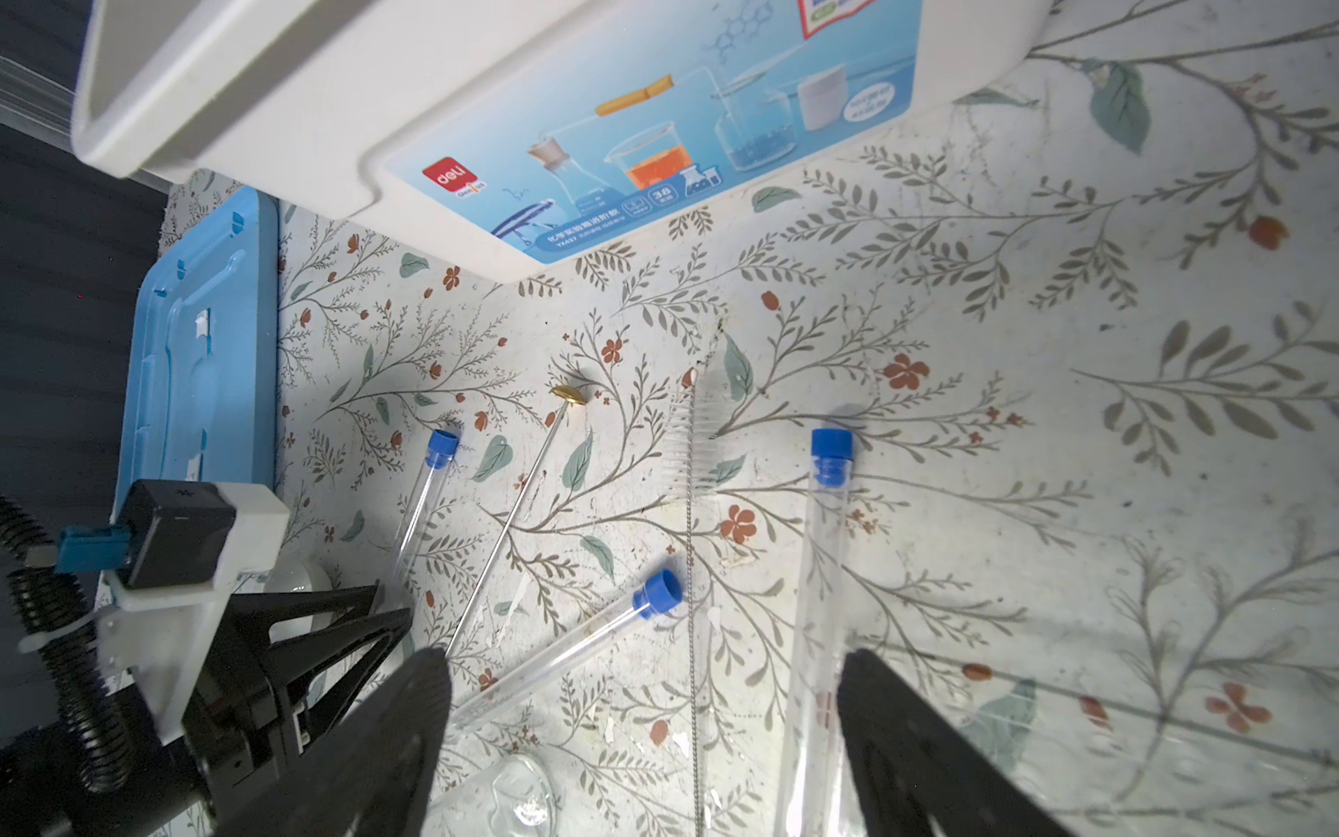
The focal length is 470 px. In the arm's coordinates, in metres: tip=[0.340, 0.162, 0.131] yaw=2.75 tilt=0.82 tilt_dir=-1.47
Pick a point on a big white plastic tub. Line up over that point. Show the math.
Big white plastic tub: at (439, 120)
Where the gripper would land: (766, 595)
Error right in the picture: about -0.071 m
Error up in the picture: about 0.151 m
Picture right, in the arm's axes = (cos(yaw), sin(yaw)) = (cos(2.75), sin(2.75)) = (-0.924, 0.382)
Picture up, in the arm's axes = (-sin(yaw), cos(yaw)) = (-0.382, -0.924)
Move = error right * picture right + error up * picture up = -0.071 * (-0.924, 0.382) + 0.151 * (-0.382, -0.924) = (0.008, -0.167) m
New position = tip + move = (0.340, 0.162) + (0.008, -0.167) = (0.348, -0.005) m
Distance to move = sqrt(0.008^2 + (-0.167)^2) = 0.167 m
Lined up already (within 0.02 m)? 0.167 >= 0.02, so no
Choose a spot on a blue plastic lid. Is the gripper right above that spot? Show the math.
Blue plastic lid: at (662, 594)
Where the gripper would land: (766, 595)
Error right in the picture: about -0.043 m
Error up in the picture: about 0.001 m
Picture right, in the arm's axes = (cos(yaw), sin(yaw)) = (cos(2.75), sin(2.75)) = (-0.924, 0.382)
Picture up, in the arm's axes = (-sin(yaw), cos(yaw)) = (-0.382, -0.924)
Move = error right * picture right + error up * picture up = -0.043 * (-0.924, 0.382) + 0.001 * (-0.382, -0.924) = (0.039, -0.017) m
New position = tip + move = (0.340, 0.162) + (0.039, -0.017) = (0.379, 0.145) m
Distance to move = sqrt(0.039^2 + (-0.017)^2) = 0.043 m
Lined up (within 0.02 m)? 0.043 >= 0.02, so no
